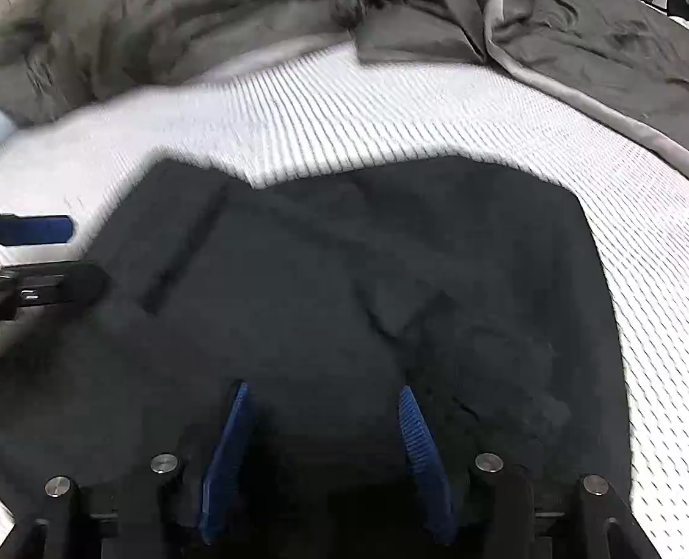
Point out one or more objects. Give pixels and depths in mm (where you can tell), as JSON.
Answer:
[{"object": "grey blanket", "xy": [644, 80]}, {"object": "mattress", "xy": [674, 367]}, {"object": "pants", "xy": [369, 293], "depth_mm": 158}]

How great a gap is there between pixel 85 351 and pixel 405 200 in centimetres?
17.9

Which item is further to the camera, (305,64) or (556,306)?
(305,64)

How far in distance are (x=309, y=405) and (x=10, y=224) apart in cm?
15.9

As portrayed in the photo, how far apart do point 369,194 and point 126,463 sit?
0.170m

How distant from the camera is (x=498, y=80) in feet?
1.391

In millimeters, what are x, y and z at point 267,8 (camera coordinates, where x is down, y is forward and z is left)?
(-428, 470, 113)

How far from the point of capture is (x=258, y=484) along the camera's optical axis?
112mm

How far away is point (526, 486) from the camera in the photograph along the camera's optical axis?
0.204 feet

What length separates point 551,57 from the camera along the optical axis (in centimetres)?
40.1

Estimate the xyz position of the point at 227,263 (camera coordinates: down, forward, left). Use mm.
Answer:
(-8, 172, 55)

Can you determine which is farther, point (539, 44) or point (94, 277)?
point (539, 44)

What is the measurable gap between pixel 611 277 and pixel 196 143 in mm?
385

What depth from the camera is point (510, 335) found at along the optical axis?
14.1cm

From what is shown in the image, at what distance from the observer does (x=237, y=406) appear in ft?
0.326

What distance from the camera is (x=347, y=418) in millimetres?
126

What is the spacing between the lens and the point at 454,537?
0.059m

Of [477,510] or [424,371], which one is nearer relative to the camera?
[477,510]
